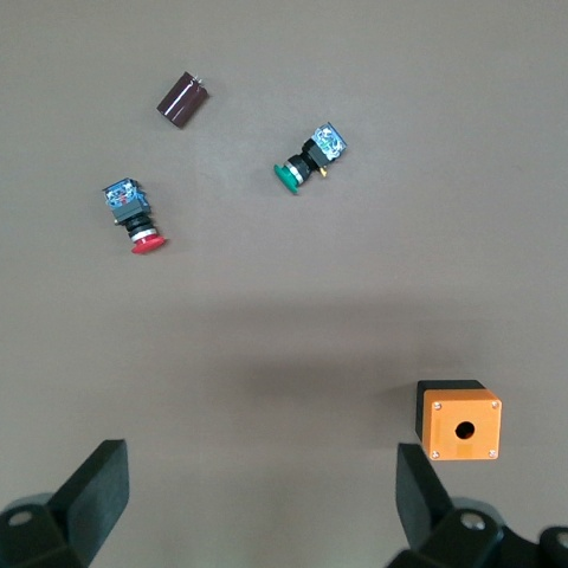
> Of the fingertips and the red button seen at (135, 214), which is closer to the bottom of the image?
the fingertips
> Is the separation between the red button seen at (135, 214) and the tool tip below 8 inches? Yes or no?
no
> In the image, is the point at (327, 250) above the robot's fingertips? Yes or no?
yes
